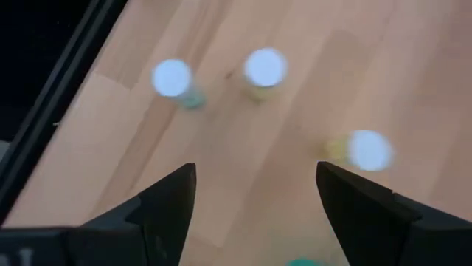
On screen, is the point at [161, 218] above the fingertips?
no
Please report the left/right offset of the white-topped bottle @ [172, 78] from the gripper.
left 53 mm
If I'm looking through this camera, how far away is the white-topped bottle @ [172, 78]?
roughly 161 mm
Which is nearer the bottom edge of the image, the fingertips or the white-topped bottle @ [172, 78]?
the fingertips
